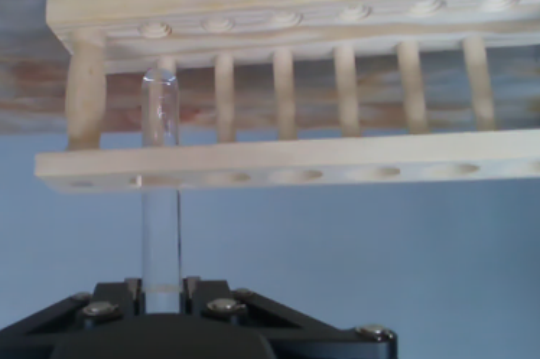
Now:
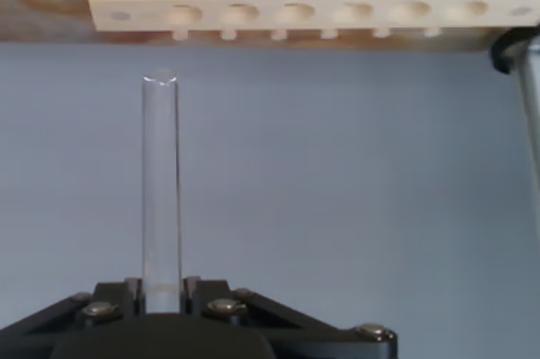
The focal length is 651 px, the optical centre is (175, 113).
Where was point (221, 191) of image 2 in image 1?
[246, 275]
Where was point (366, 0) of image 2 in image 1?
[392, 163]
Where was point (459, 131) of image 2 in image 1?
[528, 199]
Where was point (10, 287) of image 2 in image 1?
out of view
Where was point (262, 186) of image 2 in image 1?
[293, 269]
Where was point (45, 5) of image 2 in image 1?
[17, 105]
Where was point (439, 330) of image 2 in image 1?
out of view
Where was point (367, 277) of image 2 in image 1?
out of view
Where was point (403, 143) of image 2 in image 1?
[460, 214]
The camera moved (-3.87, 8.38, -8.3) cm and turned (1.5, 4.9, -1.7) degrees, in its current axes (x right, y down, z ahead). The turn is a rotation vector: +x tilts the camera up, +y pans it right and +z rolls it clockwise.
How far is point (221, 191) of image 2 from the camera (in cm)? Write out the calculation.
Match in image 1: (246, 275)
Lens distortion: small
With the camera's turn undone = (246, 275) rotated by (-1.5, -4.9, 1.7) degrees = (185, 294)
Parallax in y = 294 - 191 = 103 px
Pixels from centre = 294 - 113 = 181 px
Depth = (focal length * move down - pixels from centre * move ahead) / parallax = (651 * 8.38 - 181 * (-8.3)) / 103 = (5455.38 - (-1502.3)) / 103 = 6957.68 / 103 = 67.6 cm
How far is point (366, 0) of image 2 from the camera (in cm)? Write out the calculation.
Match in image 1: (392, 163)
Lens distortion: small
With the camera's turn undone = (392, 163) rotated by (-1.5, -4.9, 1.7) degrees = (330, 184)
Parallax in y = 184 - 0 = 184 px
Pixels from centre = 184 - 113 = 71 px
Depth = (focal length * move down - pixels from centre * move ahead) / parallax = (651 * 8.38 - 71 * (-8.3)) / 184 = (5455.38 - (-589.3)) / 184 = 6044.68 / 184 = 32.9 cm
